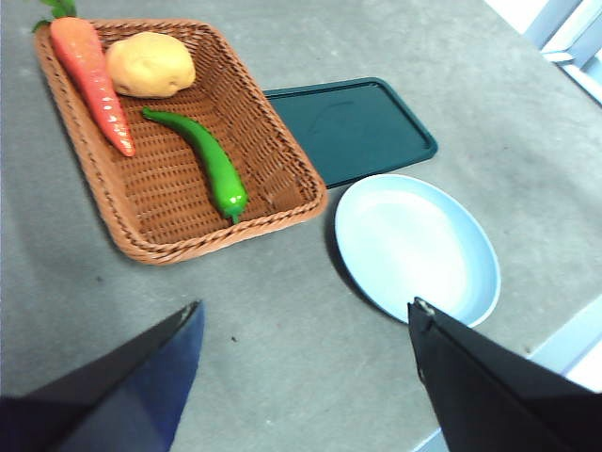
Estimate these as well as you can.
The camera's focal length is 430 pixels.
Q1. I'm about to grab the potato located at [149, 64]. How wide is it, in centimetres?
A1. 8.5 cm.

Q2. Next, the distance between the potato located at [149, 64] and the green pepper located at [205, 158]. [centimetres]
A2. 11.3 cm.

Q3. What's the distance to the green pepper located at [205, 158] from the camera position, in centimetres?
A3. 41.8 cm.

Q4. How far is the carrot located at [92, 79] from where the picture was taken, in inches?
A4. 15.7 in.

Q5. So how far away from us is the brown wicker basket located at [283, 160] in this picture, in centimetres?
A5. 43.6 cm.

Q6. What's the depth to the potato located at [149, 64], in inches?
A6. 16.9 in.

